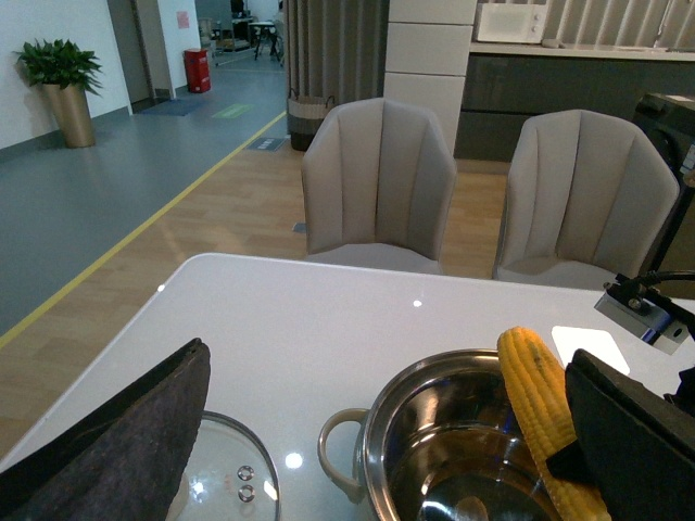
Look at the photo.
The z-distance from the camera to pixel (234, 401) is 55 cm.
Of pixel (432, 176) and pixel (599, 423), the camera is farther from pixel (432, 176).
Along the camera's viewing axis, pixel (578, 165) is 132 cm out.
